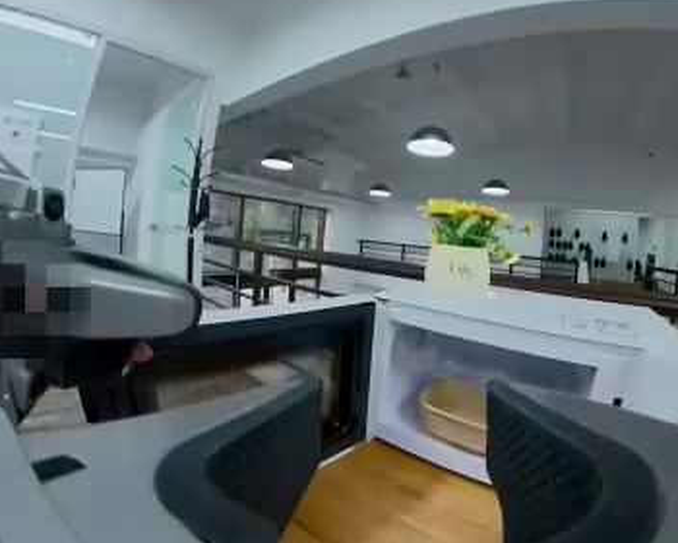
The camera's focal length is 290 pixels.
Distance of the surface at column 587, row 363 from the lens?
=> Depth: 23.6 cm.
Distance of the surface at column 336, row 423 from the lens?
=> Depth: 41.3 cm.
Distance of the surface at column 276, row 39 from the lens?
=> Depth: 190.6 cm.
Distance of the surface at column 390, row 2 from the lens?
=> Depth: 121.3 cm.
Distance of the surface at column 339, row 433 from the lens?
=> Depth: 40.8 cm.
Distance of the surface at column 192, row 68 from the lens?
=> Depth: 205.0 cm.
